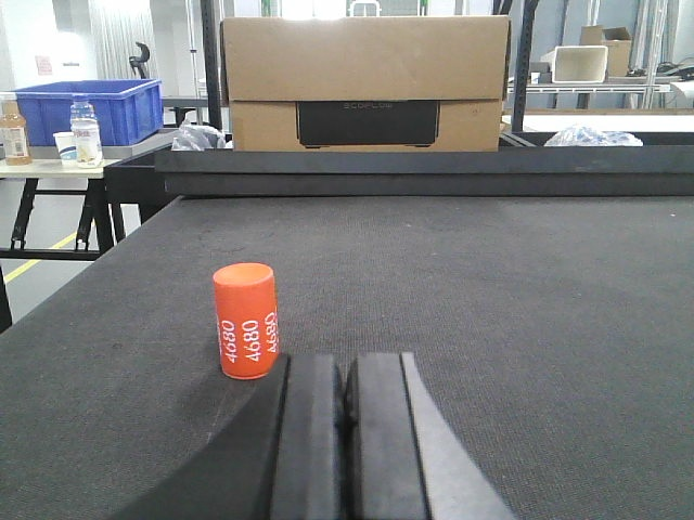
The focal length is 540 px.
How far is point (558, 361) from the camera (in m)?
0.433
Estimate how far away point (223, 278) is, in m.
0.398
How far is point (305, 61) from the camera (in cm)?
88.0
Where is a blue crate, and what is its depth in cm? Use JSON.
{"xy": [128, 107], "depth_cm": 154.0}
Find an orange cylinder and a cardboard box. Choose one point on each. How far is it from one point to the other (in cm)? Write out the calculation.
Orange cylinder: pixel (244, 286), depth ~ 38.8 cm
Cardboard box: pixel (403, 83), depth ~ 89.1 cm
Offset in the image plane ~ 33.9 cm
Depth offset = 89.1 - 38.8 = 50.3 cm
Total distance = sqrt(offset in the image plane**2 + depth offset**2) = sqrt(33.9**2 + 50.3**2) = 60.7 cm
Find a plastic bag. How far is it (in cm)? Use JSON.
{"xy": [575, 135], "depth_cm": 165.7}
